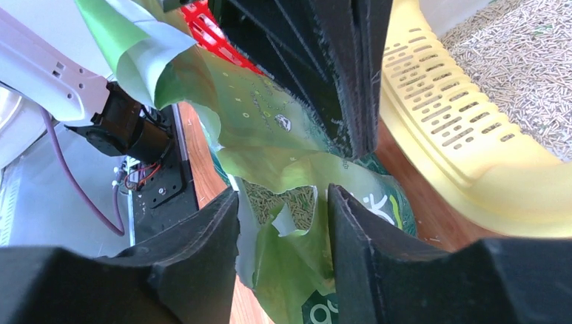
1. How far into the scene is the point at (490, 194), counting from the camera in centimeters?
20.6
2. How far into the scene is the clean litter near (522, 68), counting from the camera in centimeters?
31.1
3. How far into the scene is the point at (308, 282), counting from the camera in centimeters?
14.4
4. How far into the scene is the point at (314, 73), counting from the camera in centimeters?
11.8
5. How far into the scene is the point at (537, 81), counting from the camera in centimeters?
30.0
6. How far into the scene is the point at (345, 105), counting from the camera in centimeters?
11.1
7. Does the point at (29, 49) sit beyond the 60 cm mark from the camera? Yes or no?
No
